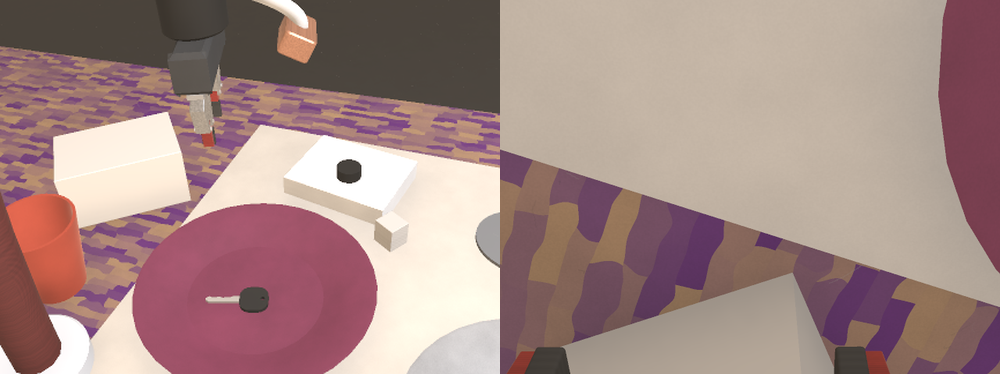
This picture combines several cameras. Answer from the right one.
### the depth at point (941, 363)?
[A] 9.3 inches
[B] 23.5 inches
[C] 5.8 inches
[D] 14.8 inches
[A]

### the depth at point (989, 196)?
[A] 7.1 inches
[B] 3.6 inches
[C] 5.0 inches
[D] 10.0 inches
[A]

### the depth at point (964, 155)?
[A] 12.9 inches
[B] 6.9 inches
[B]

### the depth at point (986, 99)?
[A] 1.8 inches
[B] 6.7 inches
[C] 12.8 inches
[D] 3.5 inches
[B]

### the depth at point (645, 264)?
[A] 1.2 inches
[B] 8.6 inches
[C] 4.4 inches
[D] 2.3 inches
[B]

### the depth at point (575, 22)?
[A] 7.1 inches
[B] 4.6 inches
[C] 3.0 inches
[A]

